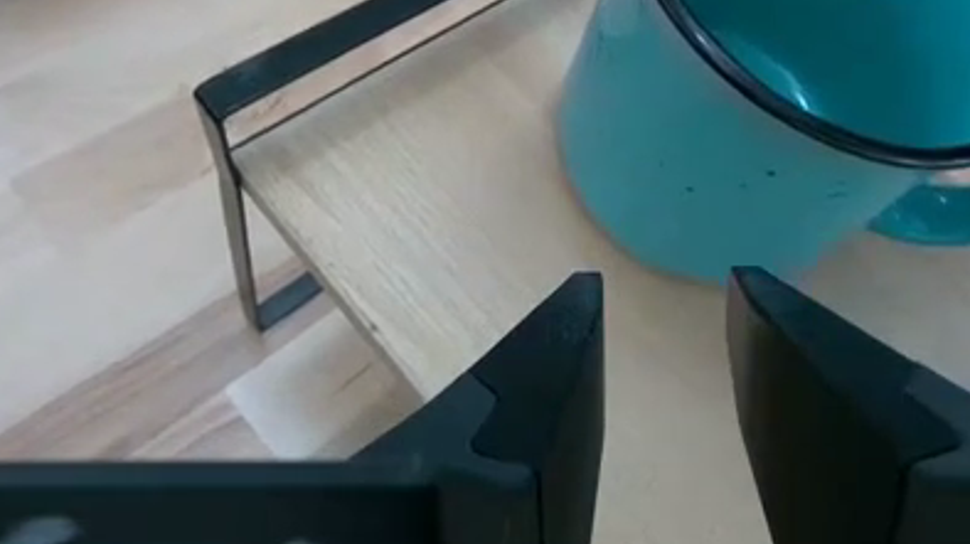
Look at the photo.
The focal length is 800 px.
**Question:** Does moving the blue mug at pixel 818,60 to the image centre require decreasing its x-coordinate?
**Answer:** yes

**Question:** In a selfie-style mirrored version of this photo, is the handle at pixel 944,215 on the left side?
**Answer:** yes

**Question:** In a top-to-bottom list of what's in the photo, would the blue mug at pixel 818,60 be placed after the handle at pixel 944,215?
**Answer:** no

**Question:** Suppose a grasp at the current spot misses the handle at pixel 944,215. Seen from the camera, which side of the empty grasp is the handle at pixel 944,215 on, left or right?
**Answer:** right

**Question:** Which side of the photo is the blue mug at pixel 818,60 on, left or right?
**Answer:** right

